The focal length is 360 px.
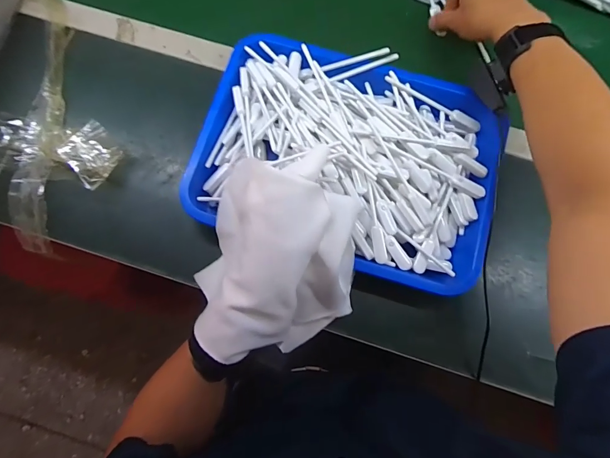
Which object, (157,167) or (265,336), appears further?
(157,167)

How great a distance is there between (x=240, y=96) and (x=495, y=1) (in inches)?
12.66

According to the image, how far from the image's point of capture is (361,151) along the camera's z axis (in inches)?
17.20

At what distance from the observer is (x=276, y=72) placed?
458 millimetres

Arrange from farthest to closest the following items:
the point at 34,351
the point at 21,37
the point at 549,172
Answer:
the point at 34,351 > the point at 21,37 > the point at 549,172

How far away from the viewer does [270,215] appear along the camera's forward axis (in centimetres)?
31.7

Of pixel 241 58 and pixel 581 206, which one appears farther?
pixel 241 58

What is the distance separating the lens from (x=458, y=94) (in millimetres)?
470

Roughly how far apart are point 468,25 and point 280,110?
25.9 cm

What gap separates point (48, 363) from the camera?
1.047 metres

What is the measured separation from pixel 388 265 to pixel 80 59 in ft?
1.761

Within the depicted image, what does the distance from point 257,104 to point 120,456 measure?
0.417m

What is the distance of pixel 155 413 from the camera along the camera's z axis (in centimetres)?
36.7

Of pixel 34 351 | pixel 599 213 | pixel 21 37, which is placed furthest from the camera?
pixel 34 351

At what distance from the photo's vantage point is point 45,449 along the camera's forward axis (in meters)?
0.979

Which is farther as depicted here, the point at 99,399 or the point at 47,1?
the point at 99,399

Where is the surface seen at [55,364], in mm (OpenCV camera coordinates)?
(-747, 403, 1044)

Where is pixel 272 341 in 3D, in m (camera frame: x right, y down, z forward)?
(-0.034, 0.116, 0.369)

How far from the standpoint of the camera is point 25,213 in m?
0.437

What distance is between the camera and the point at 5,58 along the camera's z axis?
1.606 ft

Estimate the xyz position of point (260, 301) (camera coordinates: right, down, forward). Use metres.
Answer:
(-0.041, 0.066, 0.326)

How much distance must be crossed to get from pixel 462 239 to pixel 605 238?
0.516 feet

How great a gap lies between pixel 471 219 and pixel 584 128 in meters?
0.143
